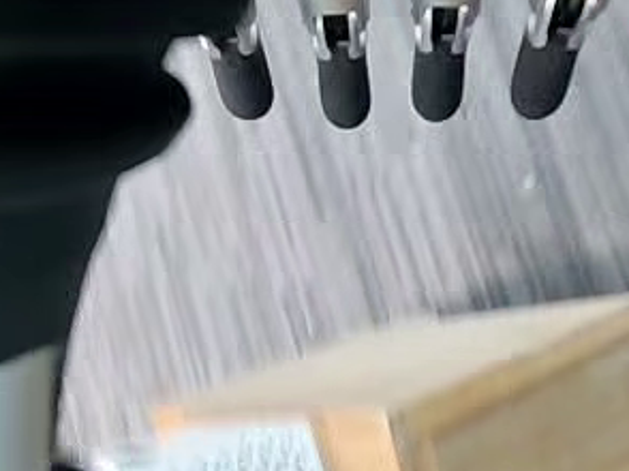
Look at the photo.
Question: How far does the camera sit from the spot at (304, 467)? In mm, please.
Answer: 409 millimetres.

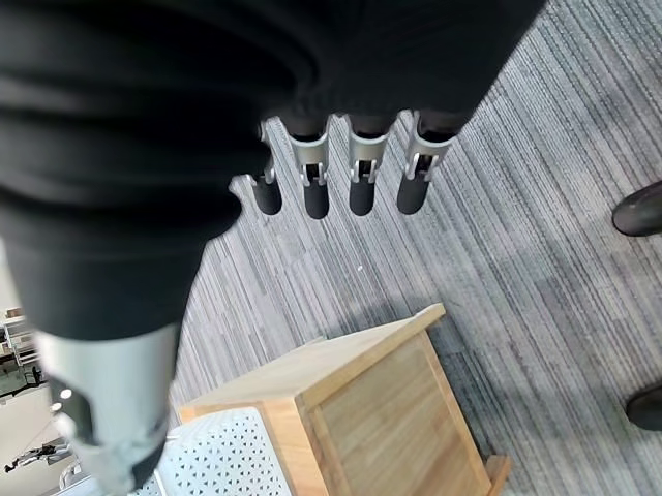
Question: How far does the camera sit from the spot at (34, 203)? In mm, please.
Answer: 49 millimetres.

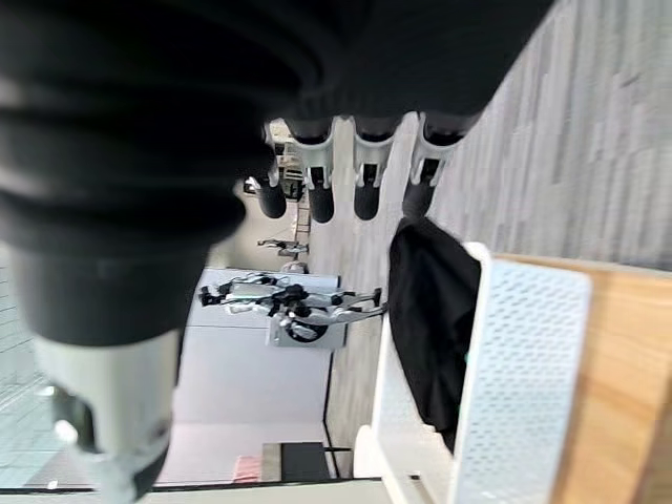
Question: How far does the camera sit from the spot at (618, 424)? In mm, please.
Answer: 289 millimetres.

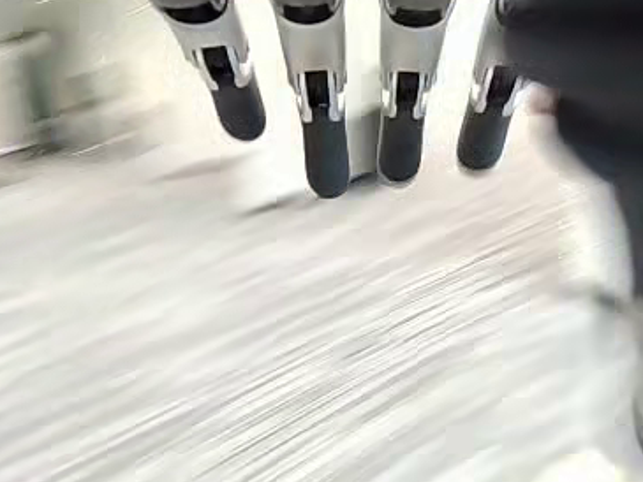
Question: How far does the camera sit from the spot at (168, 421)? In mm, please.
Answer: 1112 millimetres.

